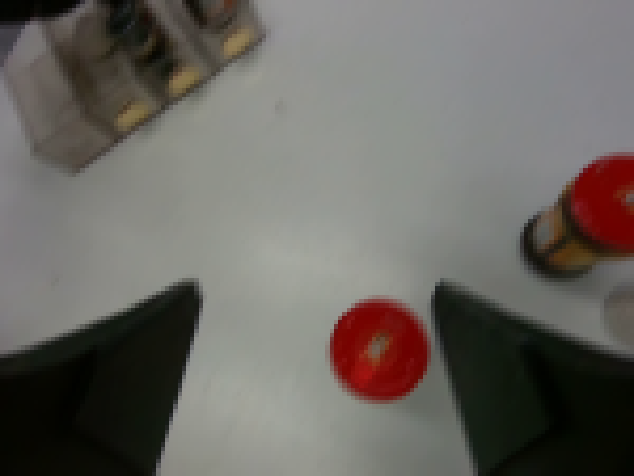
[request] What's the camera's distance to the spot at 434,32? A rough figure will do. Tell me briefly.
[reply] Around 463 millimeters.
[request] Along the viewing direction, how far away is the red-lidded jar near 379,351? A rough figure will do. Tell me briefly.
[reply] The depth is 257 millimeters.
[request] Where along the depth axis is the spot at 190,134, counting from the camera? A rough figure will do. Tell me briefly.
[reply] Roughly 497 millimeters.
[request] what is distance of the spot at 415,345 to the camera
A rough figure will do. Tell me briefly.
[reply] The camera is 253 millimeters from the spot at 415,345.
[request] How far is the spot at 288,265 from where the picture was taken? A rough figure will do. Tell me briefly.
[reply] About 425 millimeters from the camera.
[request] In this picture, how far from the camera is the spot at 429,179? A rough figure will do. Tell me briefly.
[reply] The spot at 429,179 sits about 418 millimeters away.
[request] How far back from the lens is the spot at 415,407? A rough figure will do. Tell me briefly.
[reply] About 364 millimeters from the camera.
